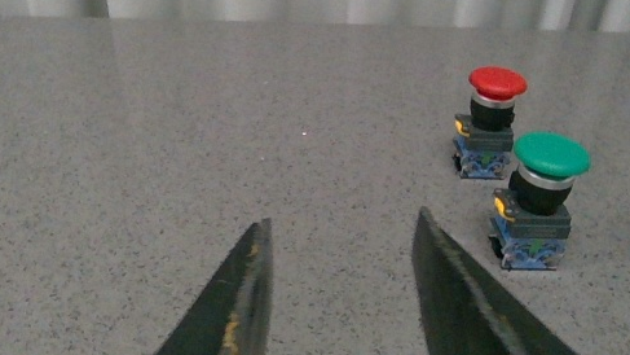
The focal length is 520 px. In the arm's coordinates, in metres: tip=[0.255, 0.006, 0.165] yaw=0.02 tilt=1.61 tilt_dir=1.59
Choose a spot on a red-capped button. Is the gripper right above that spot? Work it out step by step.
Red-capped button: at (498, 83)
Where the gripper would land: below the picture
Offset right in the picture ≈ 0.136 m
Offset up in the picture ≈ 0.239 m
Picture right, in the arm's axes = (cos(yaw), sin(yaw)) = (cos(0.02), sin(0.02)) = (1.000, 0.020)
Picture up, in the arm's axes = (-sin(yaw), cos(yaw)) = (-0.020, 1.000)
Move = offset right * picture right + offset up * picture up = 0.136 * (1.000, 0.020) + 0.239 * (-0.020, 1.000) = (0.131, 0.242) m
Target = tip + move = (0.255, 0.006) + (0.131, 0.242) = (0.386, 0.248) m
Distance to move = sqrt(0.131^2 + 0.242^2) = 0.275 m
Lined up (within 0.02 m)? 0.275 >= 0.02, so no
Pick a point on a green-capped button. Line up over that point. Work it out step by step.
Green-capped button: at (550, 154)
Where the gripper would land: below the picture
Offset right in the picture ≈ 0.131 m
Offset up in the picture ≈ 0.149 m
Picture right, in the arm's axes = (cos(yaw), sin(yaw)) = (cos(0.02), sin(0.02)) = (1.000, 0.020)
Picture up, in the arm's axes = (-sin(yaw), cos(yaw)) = (-0.020, 1.000)
Move = offset right * picture right + offset up * picture up = 0.131 * (1.000, 0.020) + 0.149 * (-0.020, 1.000) = (0.128, 0.152) m
Target = tip + move = (0.255, 0.006) + (0.128, 0.152) = (0.383, 0.158) m
Distance to move = sqrt(0.128^2 + 0.152^2) = 0.199 m
Lined up before moving (within 0.02 m)? 0.199 >= 0.02, so no
